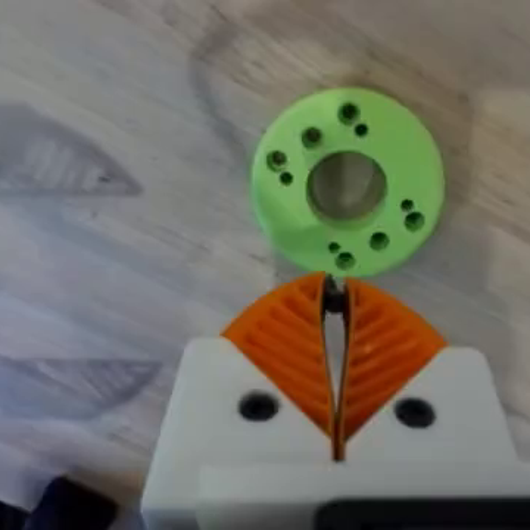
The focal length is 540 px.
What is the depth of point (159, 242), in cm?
28.4
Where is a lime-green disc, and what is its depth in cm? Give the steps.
Location: (348, 124)
Endpoints: (252, 182), (443, 182)
Span in pixels = 443 - 252 = 191 px
True span ≈ 8.9 cm
Depth = focal length · true span / span in pixels = 540 · 8.9 / 191 = 25.2 cm
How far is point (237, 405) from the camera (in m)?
0.140
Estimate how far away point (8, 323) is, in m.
0.306
